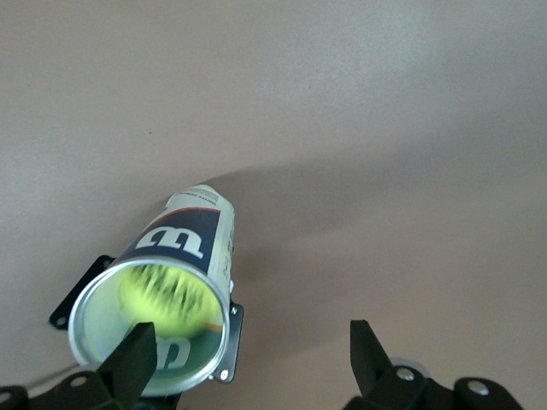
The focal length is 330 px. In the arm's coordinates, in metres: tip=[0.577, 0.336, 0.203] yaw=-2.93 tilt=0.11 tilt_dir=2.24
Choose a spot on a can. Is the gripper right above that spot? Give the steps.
Can: pixel (185, 245)
Where the gripper would land: (254, 221)
Gap right in the picture ≈ -0.035 m
Gap up in the picture ≈ 0.036 m (measured parallel to the ground, though from here the point appears below the landing spot)
Picture right, in the arm's axes = (cos(yaw), sin(yaw)) = (cos(-2.93), sin(-2.93)) = (-0.978, -0.210)
Picture up, in the arm's axes = (-sin(yaw), cos(yaw)) = (0.210, -0.978)
Move = gap right × picture right + gap up × picture up = -0.035 × (-0.978, -0.210) + 0.036 × (0.210, -0.978) = (0.042, -0.028) m
New position = tip + move = (0.577, 0.336) + (0.042, -0.028) = (0.619, 0.308) m
Length of the move = √(0.042² + (-0.028)²) = 0.050 m
Lined up (within 0.02 m)? 0.050 ≥ 0.02, so no
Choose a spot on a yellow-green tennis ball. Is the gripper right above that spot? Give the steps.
Yellow-green tennis ball: pixel (167, 296)
Where the gripper would land: (254, 221)
Gap right in the picture ≈ -0.047 m
Gap up in the picture ≈ 0.007 m (measured parallel to the ground, though from here the point appears below the landing spot)
Picture right, in the arm's axes = (cos(yaw), sin(yaw)) = (cos(-2.93), sin(-2.93)) = (-0.978, -0.210)
Picture up, in the arm's axes = (-sin(yaw), cos(yaw)) = (0.210, -0.978)
Move = gap right × picture right + gap up × picture up = -0.047 × (-0.978, -0.210) + 0.007 × (0.210, -0.978) = (0.047, 0.003) m
New position = tip + move = (0.577, 0.336) + (0.047, 0.003) = (0.624, 0.339) m
Length of the move = √(0.047² + 0.003²) = 0.047 m
Lined up (within 0.02 m)? 0.047 ≥ 0.02, so no
